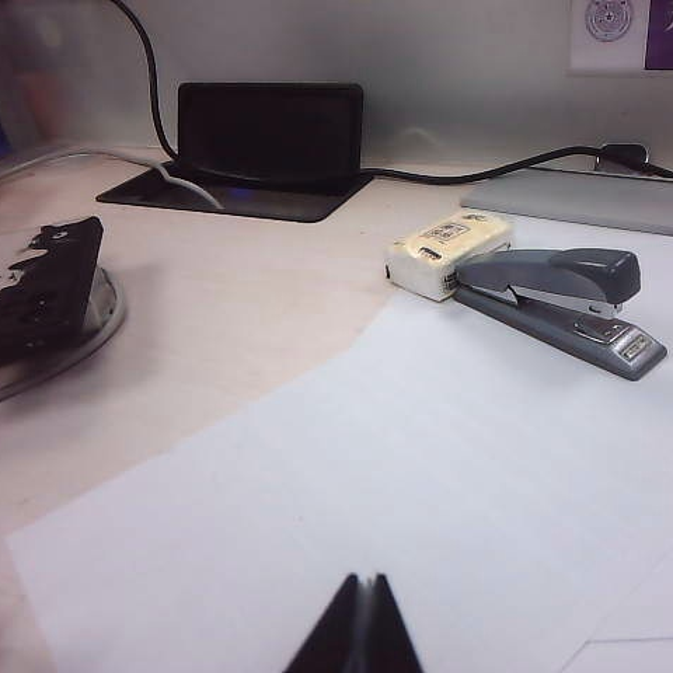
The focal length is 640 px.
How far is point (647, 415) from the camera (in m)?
0.31
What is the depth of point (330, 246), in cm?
50.9
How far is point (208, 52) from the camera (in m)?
0.67
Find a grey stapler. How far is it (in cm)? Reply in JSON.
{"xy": [561, 297], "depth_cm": 35.7}
